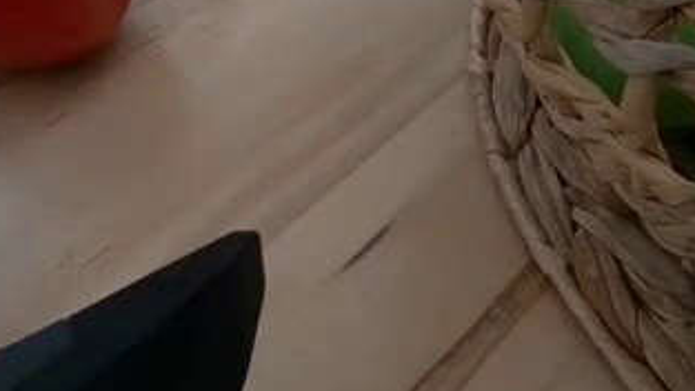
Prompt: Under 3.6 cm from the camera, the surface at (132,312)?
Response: No.

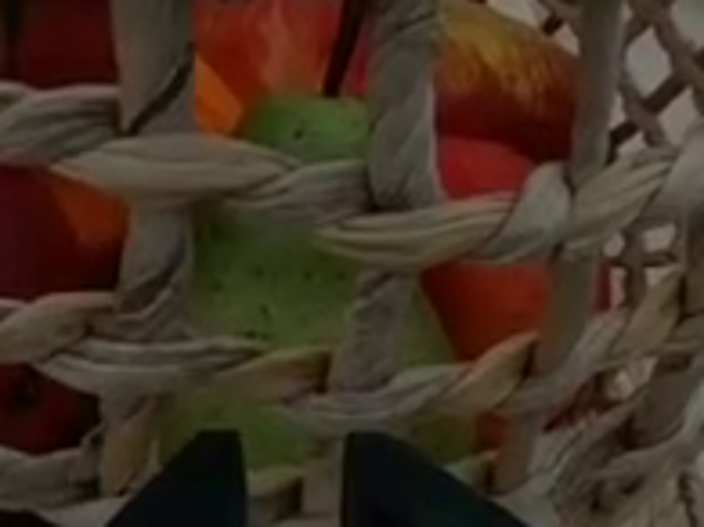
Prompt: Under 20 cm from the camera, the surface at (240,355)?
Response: Yes.

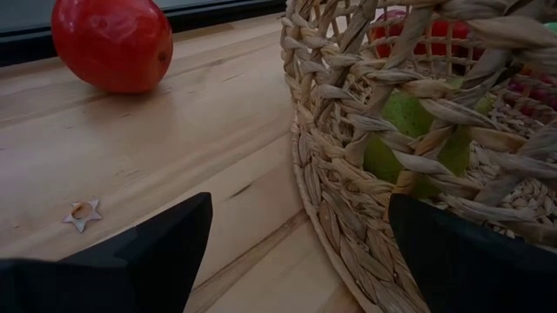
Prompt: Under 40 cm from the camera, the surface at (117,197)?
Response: Yes.

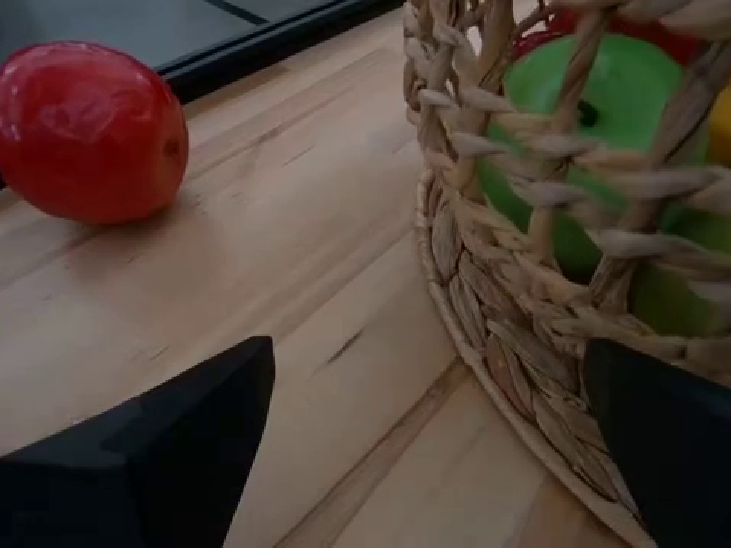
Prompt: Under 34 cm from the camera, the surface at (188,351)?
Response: Yes.

